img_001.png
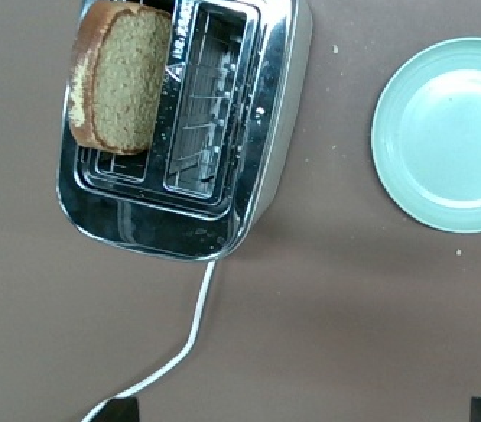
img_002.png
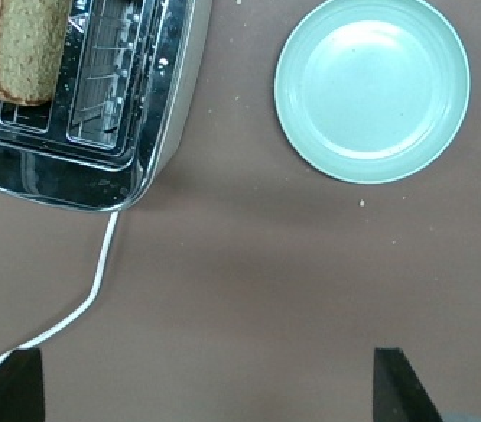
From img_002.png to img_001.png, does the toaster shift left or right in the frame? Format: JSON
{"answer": "right"}
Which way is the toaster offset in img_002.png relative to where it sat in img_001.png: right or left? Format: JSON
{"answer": "left"}
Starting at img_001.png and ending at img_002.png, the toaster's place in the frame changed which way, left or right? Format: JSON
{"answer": "left"}
